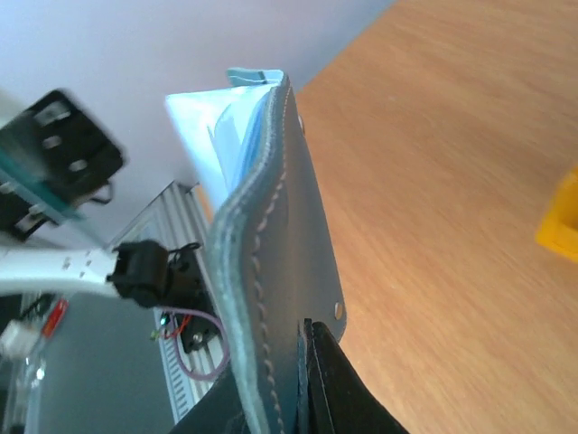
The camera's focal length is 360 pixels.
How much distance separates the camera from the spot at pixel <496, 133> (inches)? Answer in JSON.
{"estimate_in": 17.7}

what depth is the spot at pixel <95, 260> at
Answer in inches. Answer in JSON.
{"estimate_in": 19.8}

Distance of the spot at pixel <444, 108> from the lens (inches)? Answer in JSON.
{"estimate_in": 20.1}

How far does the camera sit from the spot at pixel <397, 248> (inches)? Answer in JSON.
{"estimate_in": 17.8}

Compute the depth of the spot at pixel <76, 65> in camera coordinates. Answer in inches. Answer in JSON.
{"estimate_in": 23.7}

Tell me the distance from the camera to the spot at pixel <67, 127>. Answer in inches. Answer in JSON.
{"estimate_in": 9.9}

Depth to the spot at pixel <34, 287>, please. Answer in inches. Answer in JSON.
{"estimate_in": 19.6}

